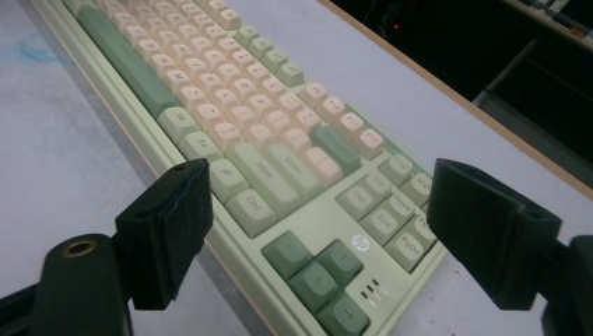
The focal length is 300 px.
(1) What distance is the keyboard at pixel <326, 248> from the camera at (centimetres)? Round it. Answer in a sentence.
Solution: The keyboard at pixel <326, 248> appears at a camera distance of 16 centimetres.
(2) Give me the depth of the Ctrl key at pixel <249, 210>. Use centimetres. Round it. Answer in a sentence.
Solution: The Ctrl key at pixel <249, 210> appears at a camera distance of 15 centimetres.
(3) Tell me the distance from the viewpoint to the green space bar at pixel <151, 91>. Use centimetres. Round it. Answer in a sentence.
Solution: The depth of the green space bar at pixel <151, 91> is 18 centimetres.
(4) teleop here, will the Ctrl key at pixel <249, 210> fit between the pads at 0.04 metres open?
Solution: Yes
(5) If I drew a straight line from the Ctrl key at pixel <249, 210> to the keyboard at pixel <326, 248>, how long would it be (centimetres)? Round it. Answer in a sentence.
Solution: Between the Ctrl key at pixel <249, 210> and the keyboard at pixel <326, 248>, the distance is 4 centimetres.
